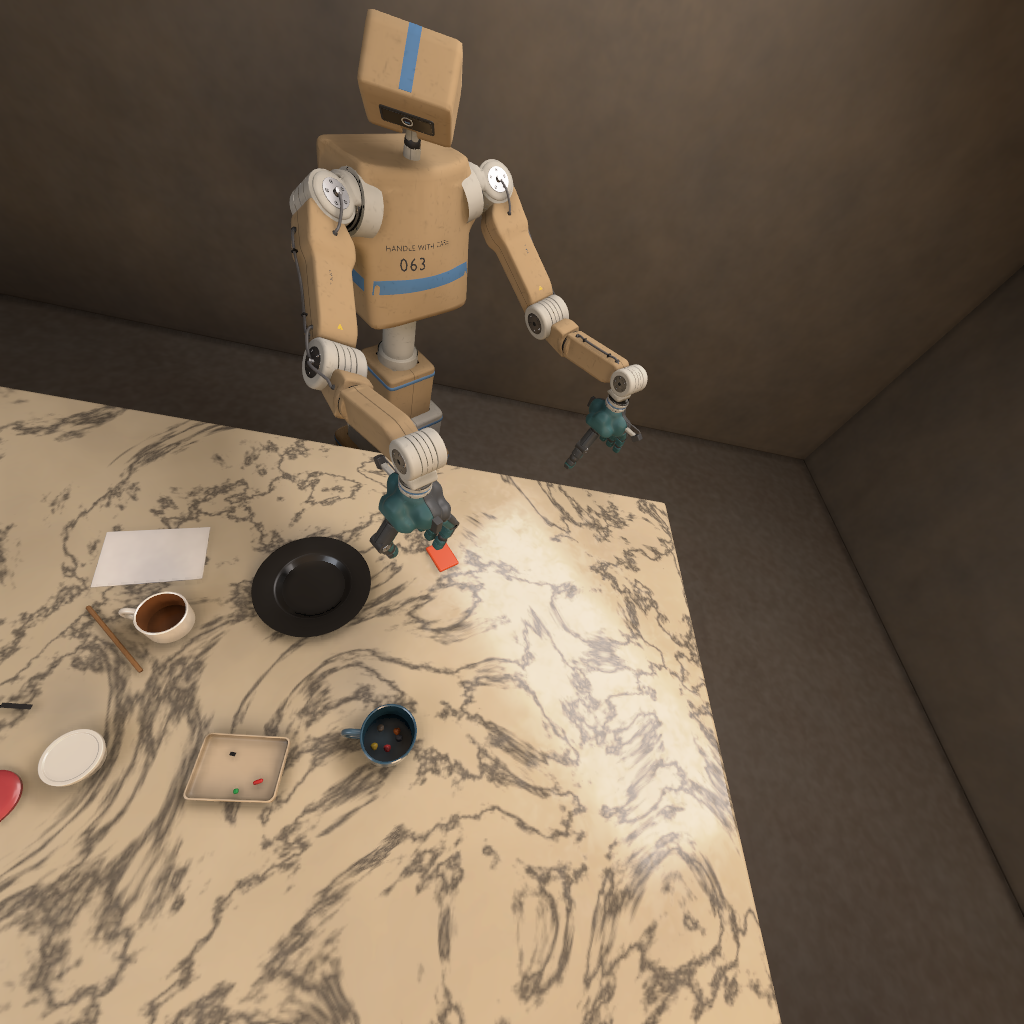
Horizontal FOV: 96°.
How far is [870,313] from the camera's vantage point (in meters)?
2.328

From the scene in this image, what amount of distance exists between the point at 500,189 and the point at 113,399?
211.5cm

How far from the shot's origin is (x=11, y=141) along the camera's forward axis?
5.962ft

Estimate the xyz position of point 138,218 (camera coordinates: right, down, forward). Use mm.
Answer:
(-1671, -1313, 2035)

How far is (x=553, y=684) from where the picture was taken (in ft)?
3.315

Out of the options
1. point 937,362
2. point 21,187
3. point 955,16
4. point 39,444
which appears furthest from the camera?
point 937,362

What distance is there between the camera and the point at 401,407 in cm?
153.0

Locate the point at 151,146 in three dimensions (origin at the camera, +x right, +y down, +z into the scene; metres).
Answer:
(-1.444, -1.464, 1.822)

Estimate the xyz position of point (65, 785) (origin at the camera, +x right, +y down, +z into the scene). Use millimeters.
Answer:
(-686, 420, 699)

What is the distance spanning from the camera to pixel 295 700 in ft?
2.861

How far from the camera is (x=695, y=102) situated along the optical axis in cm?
168.2

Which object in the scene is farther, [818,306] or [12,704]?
[818,306]

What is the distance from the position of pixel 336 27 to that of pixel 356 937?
2479mm

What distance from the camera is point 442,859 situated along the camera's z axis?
0.788 m

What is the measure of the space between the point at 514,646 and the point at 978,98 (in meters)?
2.559

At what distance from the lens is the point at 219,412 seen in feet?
7.392

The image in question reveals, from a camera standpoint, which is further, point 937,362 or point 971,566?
point 937,362

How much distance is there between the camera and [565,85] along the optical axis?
1651mm

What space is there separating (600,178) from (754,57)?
0.599 meters

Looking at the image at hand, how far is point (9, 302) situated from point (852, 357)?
14.708 feet

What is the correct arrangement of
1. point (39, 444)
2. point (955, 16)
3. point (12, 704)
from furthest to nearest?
point (955, 16), point (39, 444), point (12, 704)

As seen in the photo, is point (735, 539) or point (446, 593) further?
point (735, 539)

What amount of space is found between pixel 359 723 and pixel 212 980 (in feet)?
1.216
